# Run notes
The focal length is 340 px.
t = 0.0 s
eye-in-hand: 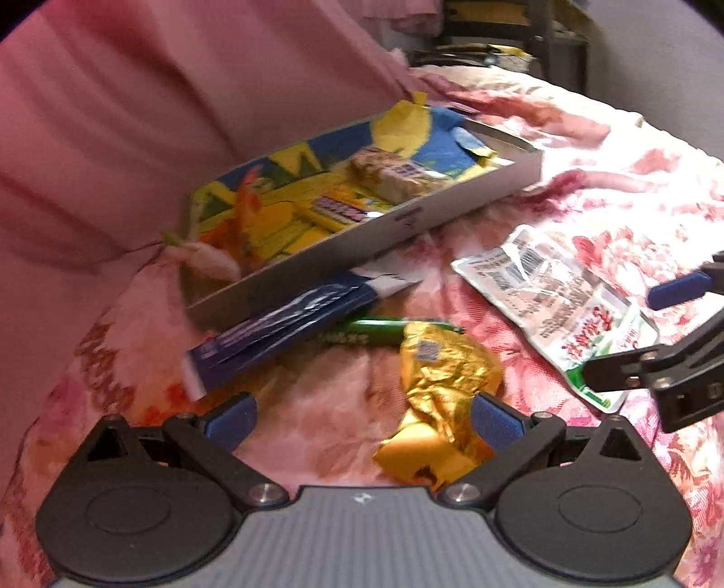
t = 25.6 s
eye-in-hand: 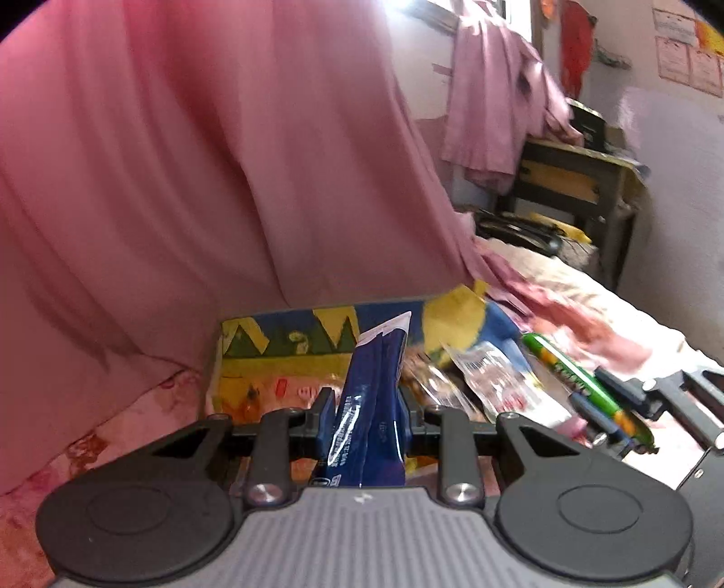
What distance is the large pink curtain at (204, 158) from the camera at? 342 mm.
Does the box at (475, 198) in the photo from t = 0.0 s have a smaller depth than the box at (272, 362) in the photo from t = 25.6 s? Yes.
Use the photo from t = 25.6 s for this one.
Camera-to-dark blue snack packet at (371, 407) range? 137 mm.
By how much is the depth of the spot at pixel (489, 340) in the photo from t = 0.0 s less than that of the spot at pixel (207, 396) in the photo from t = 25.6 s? 82 mm.
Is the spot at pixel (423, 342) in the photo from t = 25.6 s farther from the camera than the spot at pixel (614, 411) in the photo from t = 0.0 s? Yes.
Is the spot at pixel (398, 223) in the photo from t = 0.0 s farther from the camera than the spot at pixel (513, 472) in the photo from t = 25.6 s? Yes.
